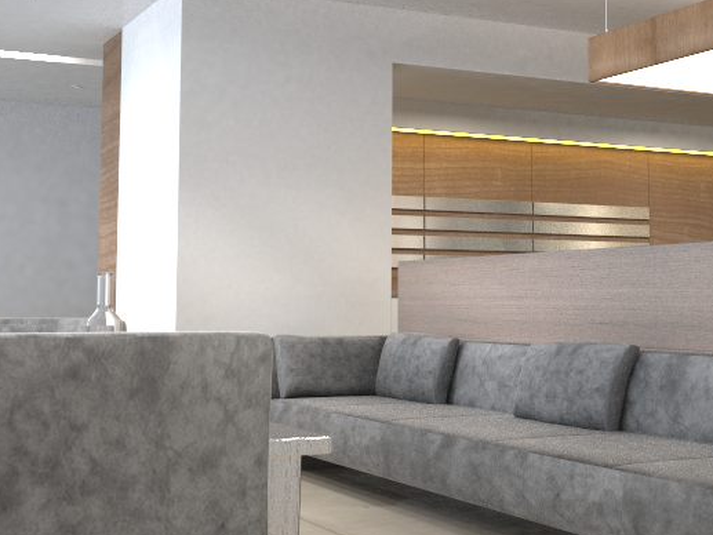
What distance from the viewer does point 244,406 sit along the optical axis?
1237 millimetres

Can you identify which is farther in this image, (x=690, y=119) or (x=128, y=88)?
(x=690, y=119)

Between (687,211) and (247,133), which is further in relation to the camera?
(687,211)

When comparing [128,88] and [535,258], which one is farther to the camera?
[128,88]

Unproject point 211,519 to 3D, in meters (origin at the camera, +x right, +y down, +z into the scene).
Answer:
(-0.14, 0.25, 1.23)

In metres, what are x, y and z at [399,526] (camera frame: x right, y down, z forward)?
(0.15, 0.92, 4.38)

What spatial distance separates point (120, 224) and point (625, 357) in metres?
4.11

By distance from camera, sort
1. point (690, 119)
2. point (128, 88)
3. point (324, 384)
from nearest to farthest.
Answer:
point (324, 384) < point (128, 88) < point (690, 119)

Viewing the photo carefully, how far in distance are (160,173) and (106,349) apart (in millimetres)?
5712

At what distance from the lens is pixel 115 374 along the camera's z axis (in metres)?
1.17

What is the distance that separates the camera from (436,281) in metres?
6.02

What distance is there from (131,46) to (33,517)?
259 inches

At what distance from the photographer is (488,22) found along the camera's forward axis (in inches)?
287

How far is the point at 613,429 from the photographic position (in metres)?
4.26

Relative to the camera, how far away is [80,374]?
3.78 ft

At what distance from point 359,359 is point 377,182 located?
137 cm

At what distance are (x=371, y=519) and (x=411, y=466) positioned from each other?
26cm

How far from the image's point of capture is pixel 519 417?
472 centimetres

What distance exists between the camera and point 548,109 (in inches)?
340

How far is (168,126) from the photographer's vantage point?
6652 mm

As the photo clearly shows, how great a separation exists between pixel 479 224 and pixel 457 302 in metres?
2.93

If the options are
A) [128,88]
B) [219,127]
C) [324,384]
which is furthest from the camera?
[128,88]

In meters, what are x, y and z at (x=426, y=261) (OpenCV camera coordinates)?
(0.35, -0.03, 6.11)
